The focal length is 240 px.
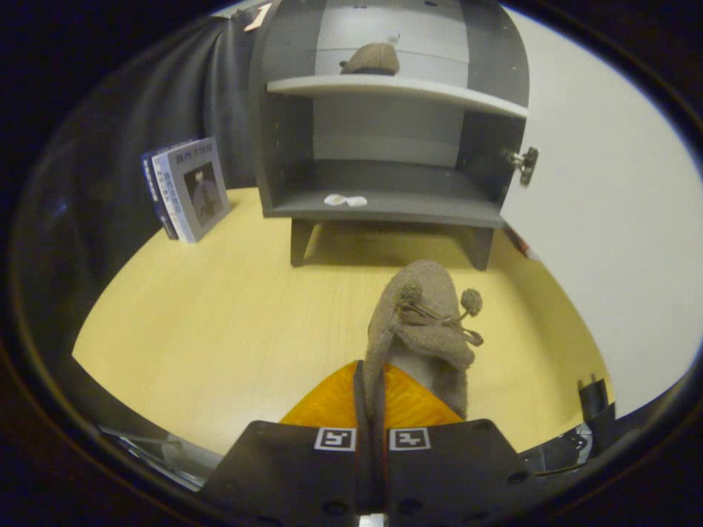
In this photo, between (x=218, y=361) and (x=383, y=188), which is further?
(x=383, y=188)

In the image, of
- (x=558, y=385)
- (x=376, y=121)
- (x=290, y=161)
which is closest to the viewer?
(x=558, y=385)

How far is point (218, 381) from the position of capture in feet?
0.71

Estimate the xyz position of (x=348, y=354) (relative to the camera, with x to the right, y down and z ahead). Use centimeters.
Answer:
(-0.5, 12.1, 26.0)

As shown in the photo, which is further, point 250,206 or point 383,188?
point 250,206

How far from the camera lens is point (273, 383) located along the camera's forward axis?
22.4cm

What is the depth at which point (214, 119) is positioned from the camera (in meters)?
0.55

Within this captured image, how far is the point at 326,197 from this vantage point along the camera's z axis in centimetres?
33.2

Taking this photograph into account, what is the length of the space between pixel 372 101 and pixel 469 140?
0.24 m

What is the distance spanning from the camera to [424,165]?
0.51 metres

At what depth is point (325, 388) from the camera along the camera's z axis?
110 mm

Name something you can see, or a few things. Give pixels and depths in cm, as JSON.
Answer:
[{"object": "grey shoe cabinet", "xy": [385, 197], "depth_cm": 33.2}]

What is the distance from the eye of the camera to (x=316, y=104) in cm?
41.8

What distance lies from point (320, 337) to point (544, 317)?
35.8 cm

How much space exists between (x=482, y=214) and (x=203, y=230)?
558mm

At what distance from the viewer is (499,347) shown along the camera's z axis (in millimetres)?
258

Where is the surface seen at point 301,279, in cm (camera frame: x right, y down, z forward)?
(-7.9, 2.8, 36.9)

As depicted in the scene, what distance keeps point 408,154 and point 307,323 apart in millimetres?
481
